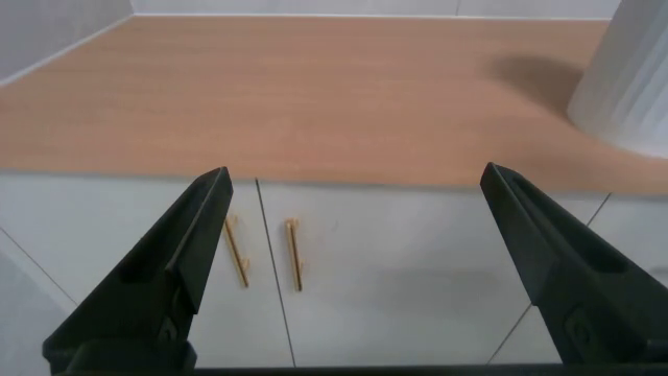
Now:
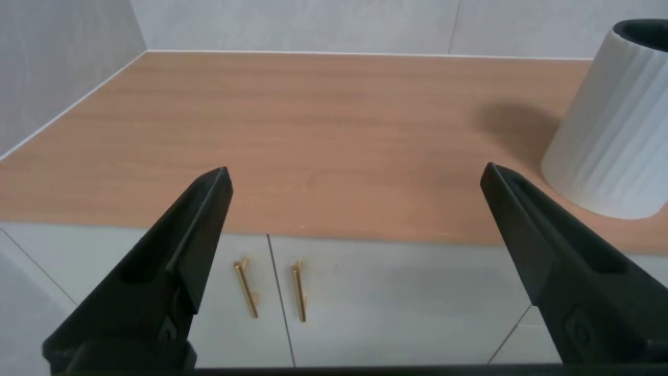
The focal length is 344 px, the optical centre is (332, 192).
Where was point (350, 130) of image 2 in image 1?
[351, 80]
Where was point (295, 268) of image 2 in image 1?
[290, 227]
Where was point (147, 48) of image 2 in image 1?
[134, 11]
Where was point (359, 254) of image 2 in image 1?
[362, 206]
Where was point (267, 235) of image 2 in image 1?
[256, 181]
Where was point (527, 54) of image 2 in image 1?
[542, 13]
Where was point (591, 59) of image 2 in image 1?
[609, 18]
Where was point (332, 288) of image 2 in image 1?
[331, 252]
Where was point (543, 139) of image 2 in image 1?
[566, 88]
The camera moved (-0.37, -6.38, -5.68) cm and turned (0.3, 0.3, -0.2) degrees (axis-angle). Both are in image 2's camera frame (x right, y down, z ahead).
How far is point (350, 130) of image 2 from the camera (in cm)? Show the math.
Match in image 1: (351, 80)
Lens distortion: small
Without the rotation = (351, 80) rotated by (-0.3, -0.3, 0.2) degrees = (350, 82)
Shift in y = 82 - 130 = -48 px
Pixels from centre = 82 - 192 = -110 px
Depth = (focal length * move down - pixels from centre * move ahead) / shift = (344 * (-6.38) - (-110) * (-5.68)) / (-48) = (-2194.72 - 624.8) / (-48) = -2819.52 / (-48) = 58.7 cm
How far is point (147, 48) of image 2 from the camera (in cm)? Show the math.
Match in image 1: (134, 11)
Lens distortion: small
Without the rotation = (134, 11) rotated by (-0.3, -0.3, 0.2) degrees = (133, 12)
Shift in y = 12 - 48 = -36 px
Pixels from centre = 12 - 192 = -180 px
Depth = (focal length * move down - pixels from centre * move ahead) / shift = (344 * (-6.38) - (-180) * (-5.68)) / (-36) = (-2194.72 - 1022.4) / (-36) = -3217.12 / (-36) = 89.4 cm
